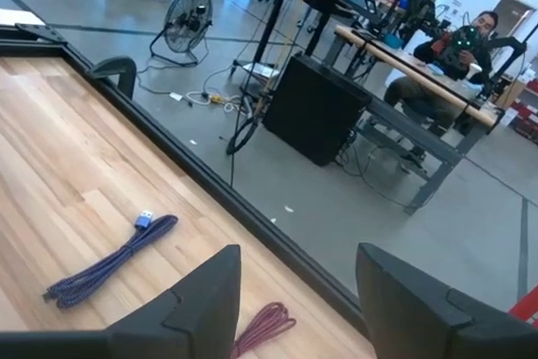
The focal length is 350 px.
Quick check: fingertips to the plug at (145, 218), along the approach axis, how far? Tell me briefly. 29.7 centimeters or so.
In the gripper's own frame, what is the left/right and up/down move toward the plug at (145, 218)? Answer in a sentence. Go 16.1 centimeters left and 11.7 centimeters down.
